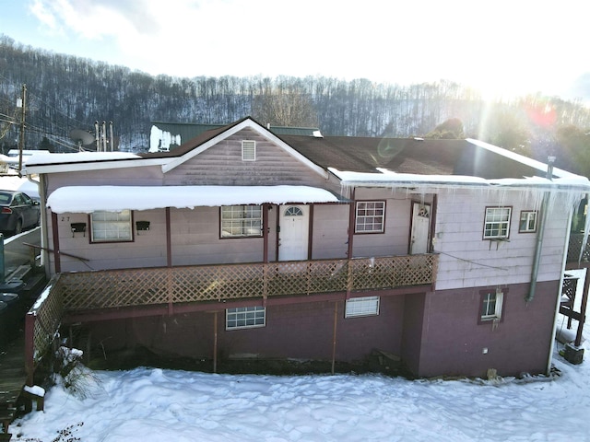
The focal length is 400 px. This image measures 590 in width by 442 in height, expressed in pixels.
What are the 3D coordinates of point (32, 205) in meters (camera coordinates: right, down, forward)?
(-11.05, -0.64, 16.92)

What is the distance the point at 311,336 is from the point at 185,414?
5.34m

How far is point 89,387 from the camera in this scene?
8414mm

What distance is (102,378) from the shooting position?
30.4 ft

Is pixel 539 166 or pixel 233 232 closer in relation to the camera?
pixel 233 232

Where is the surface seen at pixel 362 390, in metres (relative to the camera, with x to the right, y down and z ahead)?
(1.94, 4.87, 11.49)

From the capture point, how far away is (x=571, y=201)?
13555mm

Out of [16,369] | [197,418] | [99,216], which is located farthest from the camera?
[99,216]

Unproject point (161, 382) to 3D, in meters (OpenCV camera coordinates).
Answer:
(-3.23, 3.92, 9.73)

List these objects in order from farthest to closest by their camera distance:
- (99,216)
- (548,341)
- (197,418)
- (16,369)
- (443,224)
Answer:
(548,341), (443,224), (99,216), (197,418), (16,369)

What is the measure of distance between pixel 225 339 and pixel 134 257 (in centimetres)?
372

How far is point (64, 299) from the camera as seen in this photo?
8.77 meters

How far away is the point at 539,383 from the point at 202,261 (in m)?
12.6

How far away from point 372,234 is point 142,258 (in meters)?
6.95

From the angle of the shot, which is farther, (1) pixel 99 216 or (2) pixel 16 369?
(1) pixel 99 216

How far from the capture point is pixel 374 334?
44.9 feet

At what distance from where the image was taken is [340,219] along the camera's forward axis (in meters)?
12.6

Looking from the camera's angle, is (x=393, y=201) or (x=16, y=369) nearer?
(x=16, y=369)

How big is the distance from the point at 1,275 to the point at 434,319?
12.1 m

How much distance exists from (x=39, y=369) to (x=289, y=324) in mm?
6986

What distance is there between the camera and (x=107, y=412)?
25.3ft

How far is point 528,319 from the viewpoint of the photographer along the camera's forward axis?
1430 centimetres

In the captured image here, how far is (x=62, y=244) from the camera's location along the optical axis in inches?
390
